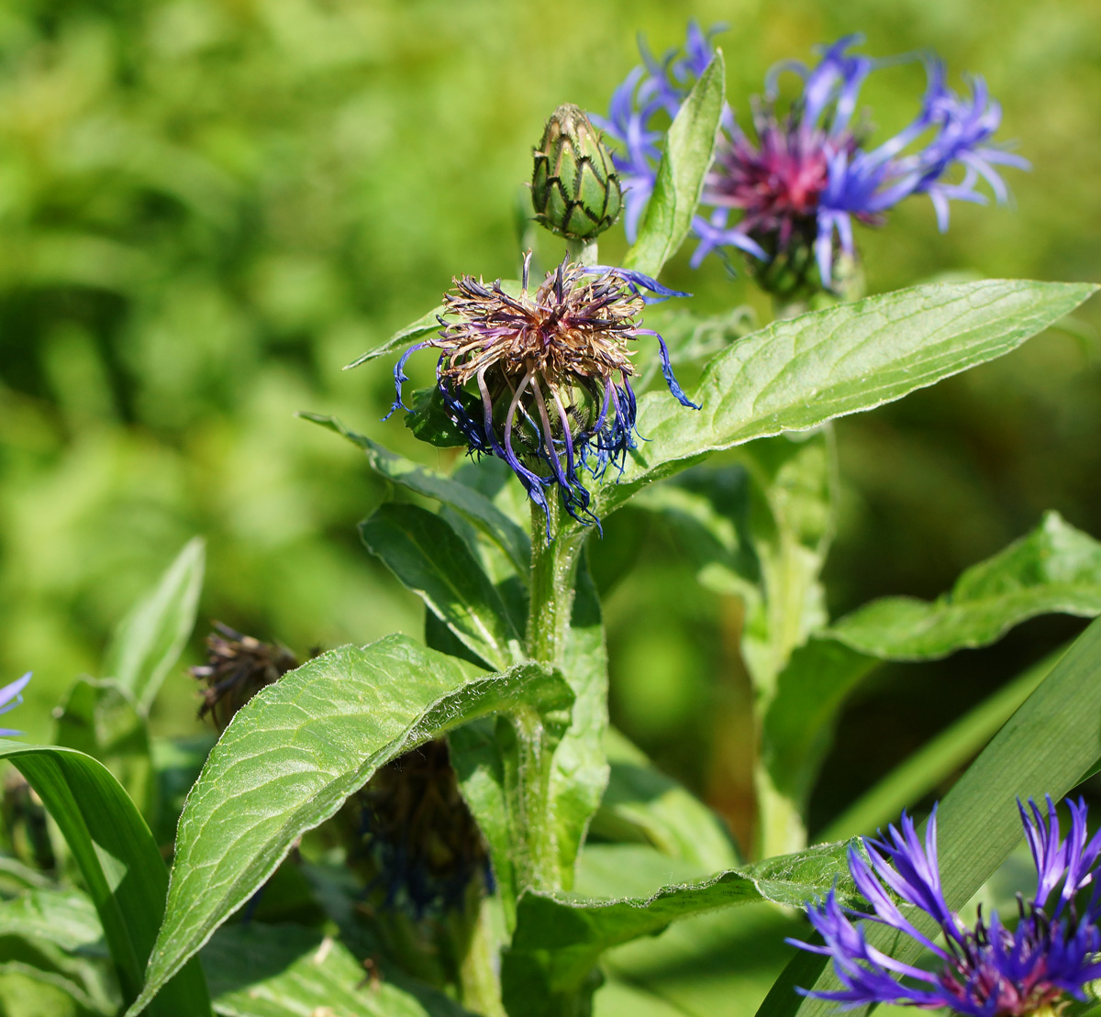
Relative to the camera, the hairy green stem @ 550,652 sits at a depth of 9.7 inches.
Relative to the camera, the green flower bud @ 573,177 sits at a depth of 9.4 inches.
Relative to the camera, point 444,568 sits at a depth of 10.0 inches.
Relative to the camera, point 471,874 sits at a depth of 11.1 inches.
Relative to the camera, point 80,831 sits at a depth of 9.1 inches.
Relative to the camera, point 889,800 sits at a depth of 14.3 inches.
